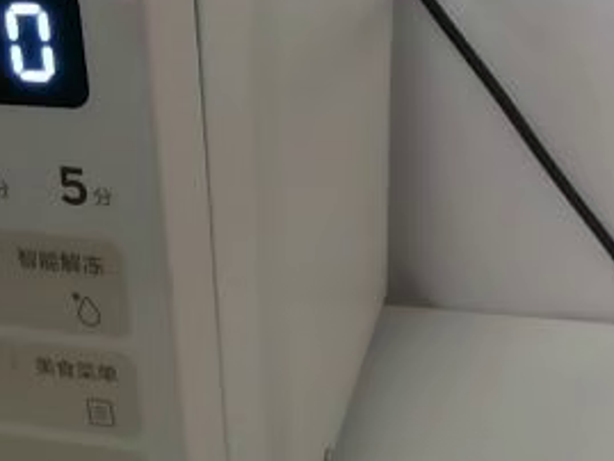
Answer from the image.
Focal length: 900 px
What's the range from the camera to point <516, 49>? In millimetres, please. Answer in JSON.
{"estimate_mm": 443}
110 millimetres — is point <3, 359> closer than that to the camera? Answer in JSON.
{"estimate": false}
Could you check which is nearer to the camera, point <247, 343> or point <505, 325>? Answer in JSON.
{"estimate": "point <247, 343>"}
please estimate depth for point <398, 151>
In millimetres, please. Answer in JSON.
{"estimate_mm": 484}
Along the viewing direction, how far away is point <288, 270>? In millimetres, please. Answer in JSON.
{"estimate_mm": 271}
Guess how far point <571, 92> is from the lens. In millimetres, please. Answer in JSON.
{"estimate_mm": 446}
